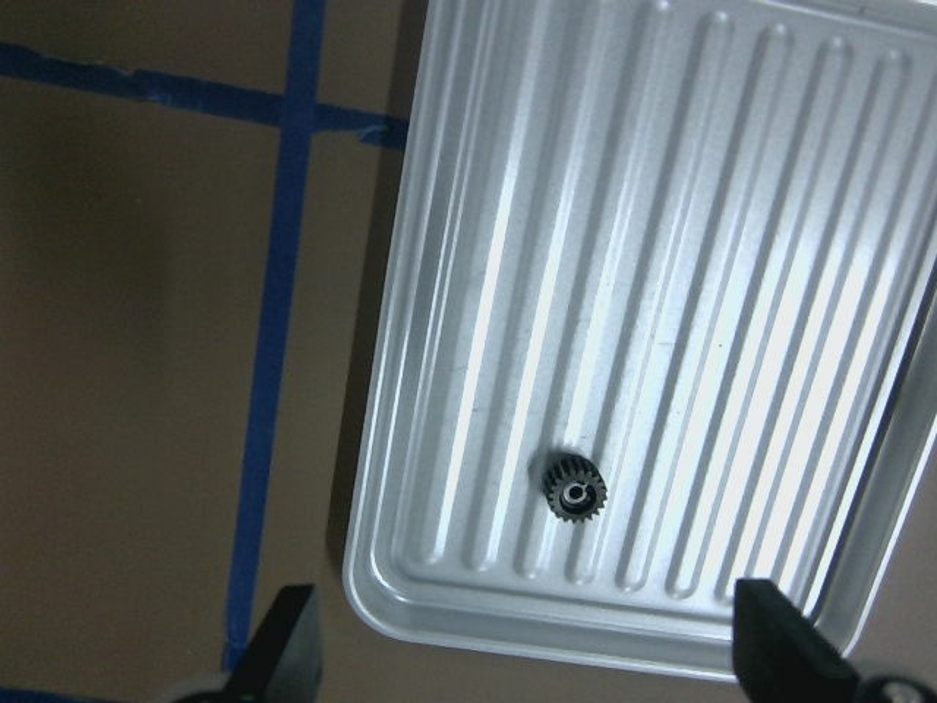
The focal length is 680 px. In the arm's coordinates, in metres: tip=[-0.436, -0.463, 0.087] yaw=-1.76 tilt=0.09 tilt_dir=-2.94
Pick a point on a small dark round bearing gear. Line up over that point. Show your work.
Small dark round bearing gear: at (574, 486)
Going straight down, the gripper lands at: (495, 460)
Gap right in the image ≈ 0.028 m
Gap up in the image ≈ -0.009 m
Image right, in the arm's axes = (cos(yaw), sin(yaw)) = (cos(-1.76), sin(-1.76)) = (-0.188, -0.982)
Image up, in the arm's axes = (-sin(yaw), cos(yaw)) = (0.982, -0.188)
Move = gap right × image right + gap up × image up = 0.028 × (-0.188, -0.982) + (-0.009) × (0.982, -0.188) = (-0.014, -0.026) m
Target = tip + move = (-0.436, -0.463) + (-0.014, -0.026) = (-0.450, -0.489) m
Length of the move = √((-0.014)² + (-0.026)²) = 0.030 m
Lined up before moving (within 0.02 m)? 0.030 ≥ 0.02, so no
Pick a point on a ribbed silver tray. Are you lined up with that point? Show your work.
Ribbed silver tray: at (665, 249)
Going straight down, the gripper lands at: (495, 460)
Gap right in the image ≈ 0.059 m
Gap up in the image ≈ 0.075 m
Image right, in the arm's axes = (cos(yaw), sin(yaw)) = (cos(-1.76), sin(-1.76)) = (-0.188, -0.982)
Image up, in the arm's axes = (-sin(yaw), cos(yaw)) = (0.982, -0.188)
Move = gap right × image right + gap up × image up = 0.059 × (-0.188, -0.982) + 0.075 × (0.982, -0.188) = (0.063, -0.072) m
Target = tip + move = (-0.436, -0.463) + (0.063, -0.072) = (-0.373, -0.535) m
Length of the move = √(0.063² + (-0.072)²) = 0.096 m
Lined up (within 0.02 m)? 0.096 ≥ 0.02, so no
